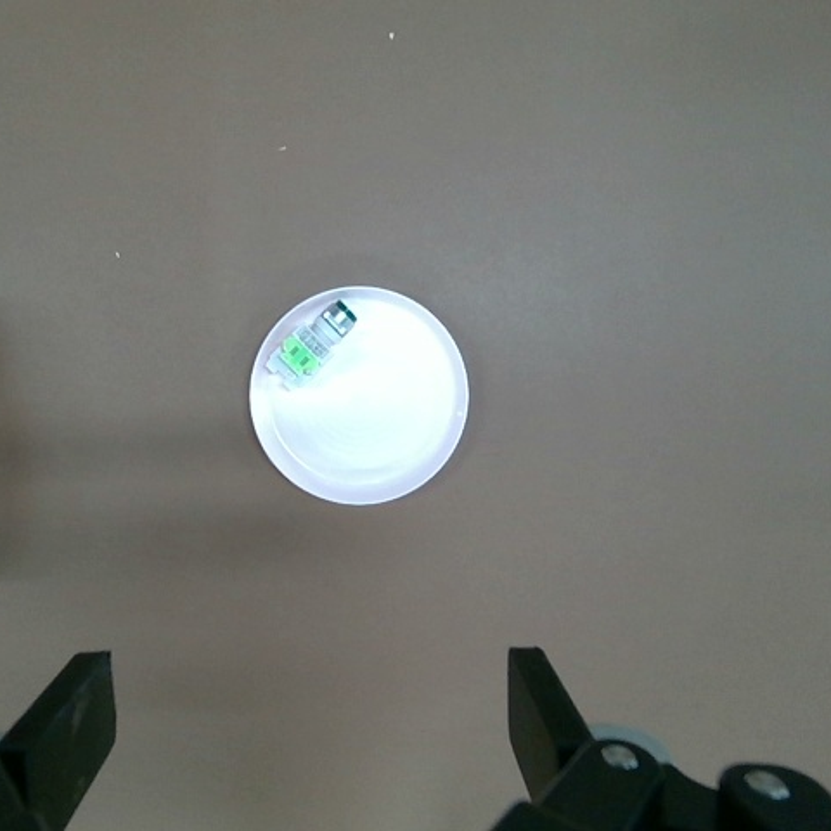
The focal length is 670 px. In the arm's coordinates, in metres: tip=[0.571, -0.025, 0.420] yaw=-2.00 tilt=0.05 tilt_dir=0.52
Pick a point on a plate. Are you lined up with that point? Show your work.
Plate: at (373, 428)
Spot straight below the gripper: (356, 443)
Gap right in the image ≈ 0.015 m
Gap up in the image ≈ 0.013 m
Image right, in the arm's axes = (cos(yaw), sin(yaw)) = (cos(-2.00), sin(-2.00)) = (-0.416, -0.909)
Image up, in the arm's axes = (-sin(yaw), cos(yaw)) = (0.909, -0.416)
Move = gap right * image right + gap up * image up = 0.015 * (-0.416, -0.909) + 0.013 * (0.909, -0.416) = (0.006, -0.019) m
New position = tip + move = (0.571, -0.025) + (0.006, -0.019) = (0.577, -0.044) m
Distance to move = sqrt(0.006^2 + (-0.019)^2) = 0.01992 m
Lined up (within 0.02 m)? 0.01992 < 0.02, so yes
